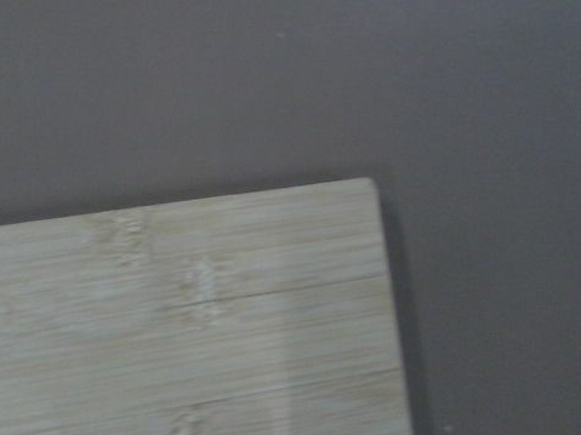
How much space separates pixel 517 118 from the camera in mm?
215

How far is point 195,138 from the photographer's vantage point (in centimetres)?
20.0

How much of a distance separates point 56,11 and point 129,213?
85 millimetres

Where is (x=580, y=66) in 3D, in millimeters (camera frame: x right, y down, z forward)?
(112, -59, 221)

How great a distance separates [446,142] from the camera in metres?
0.21

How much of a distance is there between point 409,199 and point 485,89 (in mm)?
53

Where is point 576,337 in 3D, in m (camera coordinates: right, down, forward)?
(0.103, 0.043, 0.209)

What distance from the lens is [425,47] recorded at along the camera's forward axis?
0.21 metres

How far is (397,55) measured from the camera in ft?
0.70

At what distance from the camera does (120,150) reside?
19.6cm

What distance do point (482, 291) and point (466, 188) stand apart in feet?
0.12

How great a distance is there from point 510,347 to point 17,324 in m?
0.17

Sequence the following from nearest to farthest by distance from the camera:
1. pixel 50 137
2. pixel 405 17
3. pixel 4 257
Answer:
pixel 4 257, pixel 50 137, pixel 405 17

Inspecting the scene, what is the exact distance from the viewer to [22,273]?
0.552 feet

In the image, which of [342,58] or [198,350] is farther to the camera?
[342,58]

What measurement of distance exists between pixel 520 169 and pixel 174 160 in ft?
0.42

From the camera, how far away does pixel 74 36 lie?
199mm

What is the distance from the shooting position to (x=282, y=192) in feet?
0.60

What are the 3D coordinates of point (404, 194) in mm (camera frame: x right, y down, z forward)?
(41, -8, 207)

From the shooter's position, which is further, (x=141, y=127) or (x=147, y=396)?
(x=141, y=127)

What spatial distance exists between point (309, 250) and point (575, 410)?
0.372 ft

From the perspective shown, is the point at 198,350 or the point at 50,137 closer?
the point at 198,350

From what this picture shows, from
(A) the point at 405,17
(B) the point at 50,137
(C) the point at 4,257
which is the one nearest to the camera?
(C) the point at 4,257
